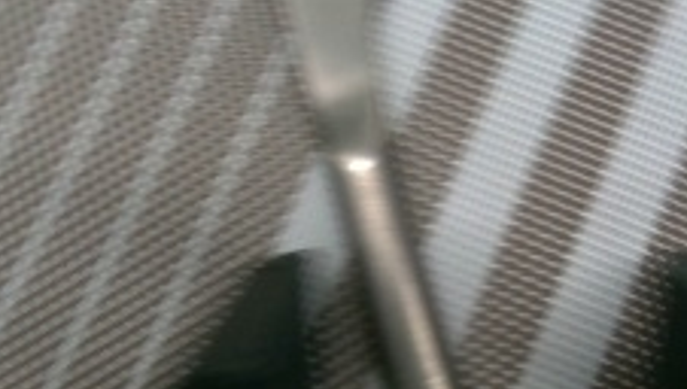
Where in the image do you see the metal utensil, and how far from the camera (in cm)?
<390, 293>, 10.0 cm
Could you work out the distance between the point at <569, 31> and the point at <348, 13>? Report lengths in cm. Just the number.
3.6
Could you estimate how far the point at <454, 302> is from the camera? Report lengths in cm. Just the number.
10.1
